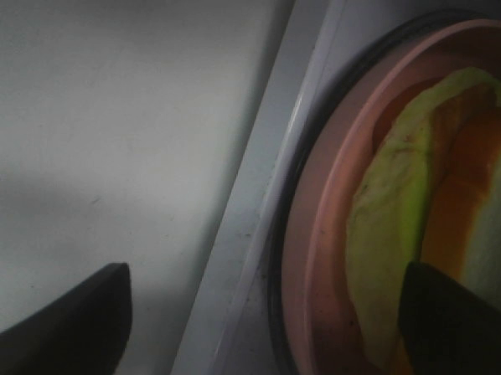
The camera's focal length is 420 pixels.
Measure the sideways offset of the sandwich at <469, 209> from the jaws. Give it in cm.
right: 9.0

